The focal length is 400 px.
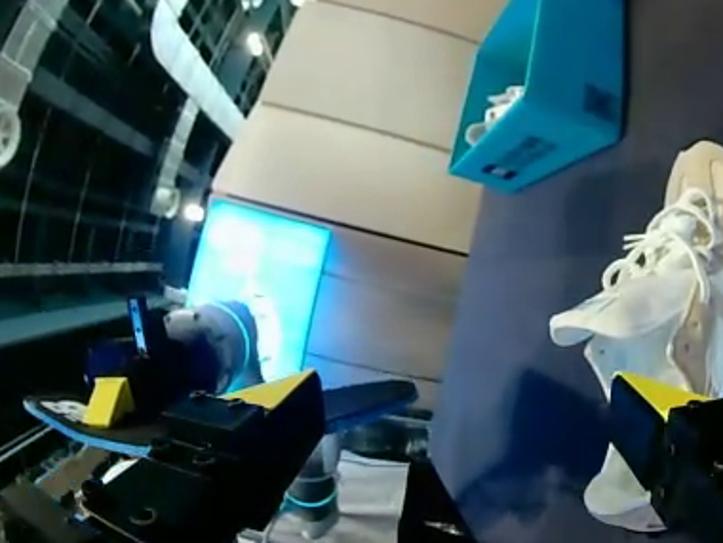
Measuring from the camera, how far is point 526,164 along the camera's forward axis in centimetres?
57.6

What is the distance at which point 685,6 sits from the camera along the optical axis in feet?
0.873

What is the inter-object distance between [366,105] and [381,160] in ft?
1.252

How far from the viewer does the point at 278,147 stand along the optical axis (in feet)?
7.116

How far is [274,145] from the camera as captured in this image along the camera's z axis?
2.173 meters

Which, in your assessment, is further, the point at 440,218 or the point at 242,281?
the point at 440,218

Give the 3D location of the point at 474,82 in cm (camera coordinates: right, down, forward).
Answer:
(22.5, -39.8, 75.5)

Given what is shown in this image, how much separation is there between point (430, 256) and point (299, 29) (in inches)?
66.51

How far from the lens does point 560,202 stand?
53.7 centimetres

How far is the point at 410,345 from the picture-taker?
7.065 ft

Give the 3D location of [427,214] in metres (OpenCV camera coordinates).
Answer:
(0.351, -0.307, 2.122)

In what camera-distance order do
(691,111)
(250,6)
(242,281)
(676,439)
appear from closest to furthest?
(676,439) < (691,111) < (242,281) < (250,6)

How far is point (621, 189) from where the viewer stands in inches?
15.22

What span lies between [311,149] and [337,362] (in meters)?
1.173

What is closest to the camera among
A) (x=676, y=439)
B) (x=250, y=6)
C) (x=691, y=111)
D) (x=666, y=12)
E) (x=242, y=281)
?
(x=676, y=439)

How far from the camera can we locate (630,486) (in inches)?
7.09

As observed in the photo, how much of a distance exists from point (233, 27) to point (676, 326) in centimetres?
677.9

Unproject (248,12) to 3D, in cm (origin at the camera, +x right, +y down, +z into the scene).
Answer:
(-205.8, -390.7, 523.2)

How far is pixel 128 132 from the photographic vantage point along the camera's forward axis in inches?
176.78

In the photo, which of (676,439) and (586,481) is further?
(586,481)

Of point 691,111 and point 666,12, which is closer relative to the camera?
point 691,111

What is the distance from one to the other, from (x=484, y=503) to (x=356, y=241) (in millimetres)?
1585

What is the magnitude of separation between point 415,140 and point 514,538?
2153mm
